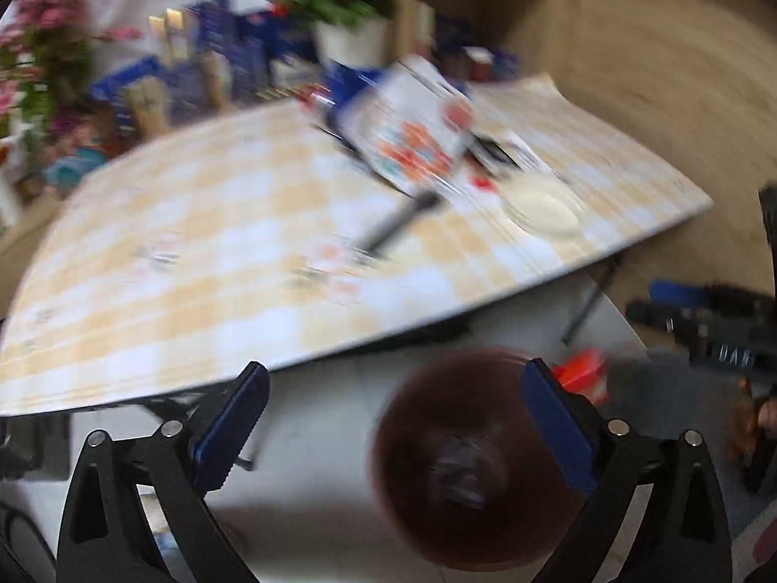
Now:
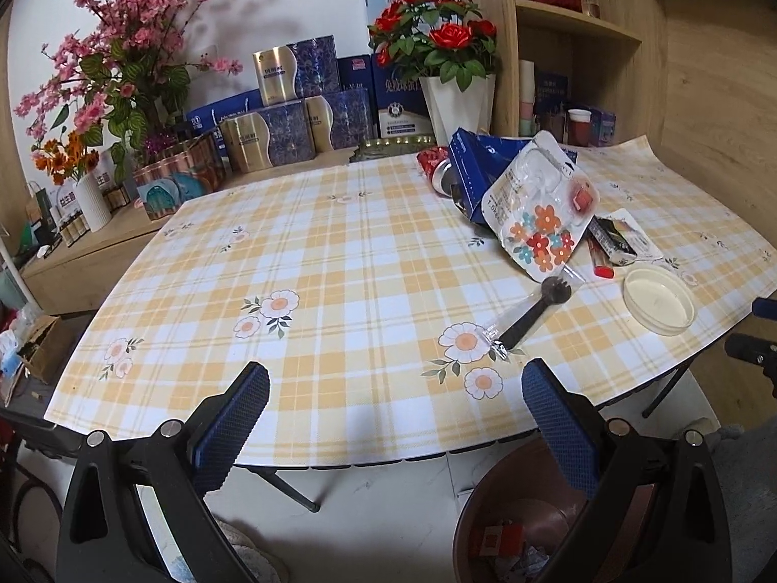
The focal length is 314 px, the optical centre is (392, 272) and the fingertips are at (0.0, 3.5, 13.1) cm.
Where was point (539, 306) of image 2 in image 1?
[407, 215]
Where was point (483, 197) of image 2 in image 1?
[347, 118]
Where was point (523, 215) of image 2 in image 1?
[390, 132]
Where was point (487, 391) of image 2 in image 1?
[351, 296]
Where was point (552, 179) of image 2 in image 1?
[423, 98]
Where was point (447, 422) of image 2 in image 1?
[307, 327]
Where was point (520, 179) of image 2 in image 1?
[384, 98]
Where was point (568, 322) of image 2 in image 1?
[439, 228]
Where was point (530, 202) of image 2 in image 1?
[397, 120]
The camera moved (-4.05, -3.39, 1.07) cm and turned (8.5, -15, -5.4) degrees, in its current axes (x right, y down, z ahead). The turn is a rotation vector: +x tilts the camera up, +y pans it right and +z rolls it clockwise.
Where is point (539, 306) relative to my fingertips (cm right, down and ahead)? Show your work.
In image 1: (407, 215)
Lens distortion: too large to triangulate
Depth ≈ 24.5 cm
Right of the camera ≈ 12.4 cm
Down from the camera ≈ 2.9 cm
From the fingertips = (right, down, depth) - fingertips = (12.4, 2.9, 24.5) - (0.0, 3.5, 13.1) = (12.4, -0.6, 11.4) cm
Would closing now pinch that exact spot? no
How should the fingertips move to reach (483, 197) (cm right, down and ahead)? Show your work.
In image 1: (347, 118)
Lens distortion: too large to triangulate
Depth ≈ 29.2 cm
Right of the camera ≈ 8.8 cm
Down from the camera ≈ -7.3 cm
From the fingertips = (right, down, depth) - fingertips = (8.8, -7.3, 29.2) - (0.0, 3.5, 13.1) = (8.8, -10.8, 16.1) cm
Would closing now pinch that exact spot? no
